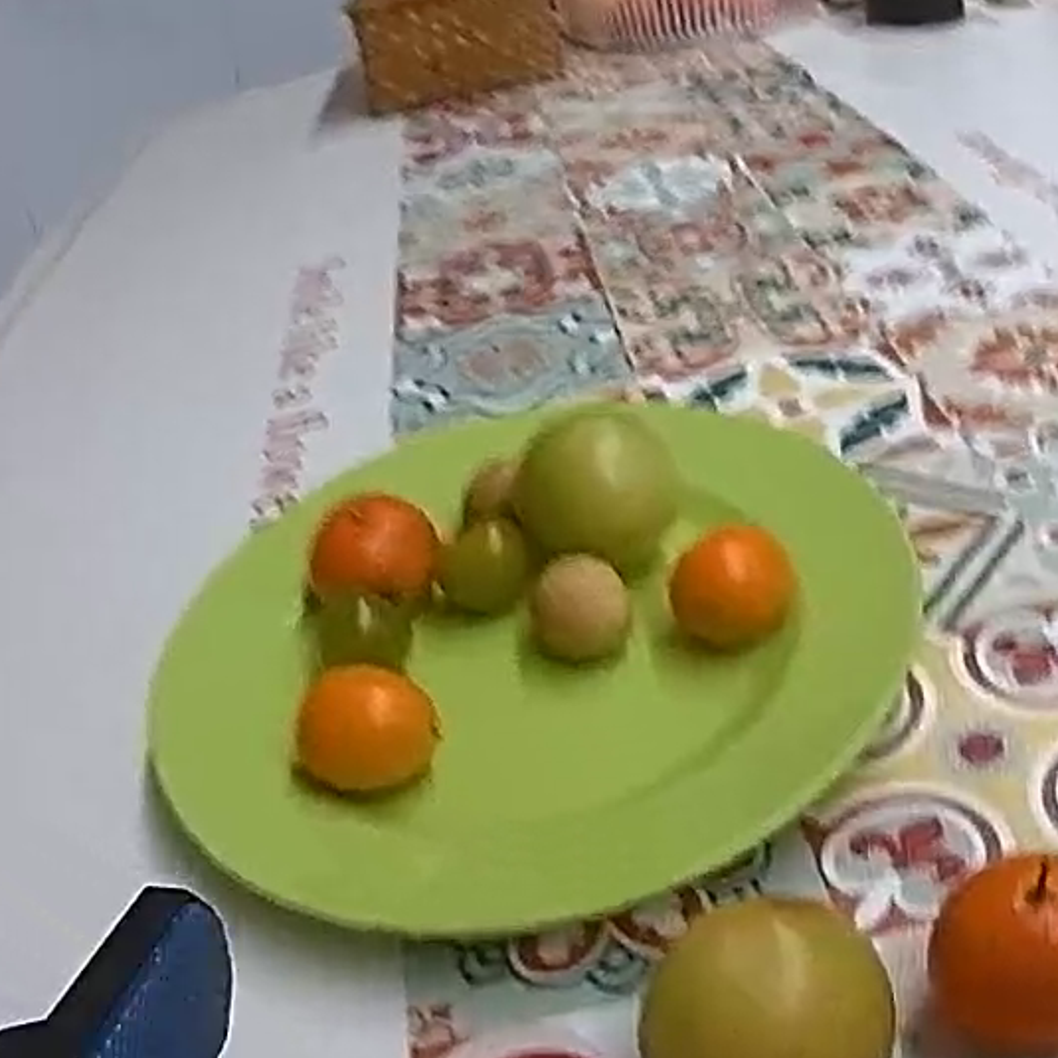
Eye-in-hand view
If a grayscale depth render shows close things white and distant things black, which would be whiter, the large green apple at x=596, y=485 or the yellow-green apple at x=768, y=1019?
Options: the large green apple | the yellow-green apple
the yellow-green apple

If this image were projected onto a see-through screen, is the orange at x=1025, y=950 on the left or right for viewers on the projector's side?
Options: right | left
right

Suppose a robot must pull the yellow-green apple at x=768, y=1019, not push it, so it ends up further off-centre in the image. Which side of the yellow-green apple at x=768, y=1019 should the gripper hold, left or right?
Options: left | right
right

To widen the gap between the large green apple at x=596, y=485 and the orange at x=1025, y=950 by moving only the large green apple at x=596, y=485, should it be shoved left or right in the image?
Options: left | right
left

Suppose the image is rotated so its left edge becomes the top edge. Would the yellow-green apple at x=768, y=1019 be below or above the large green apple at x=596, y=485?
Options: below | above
below

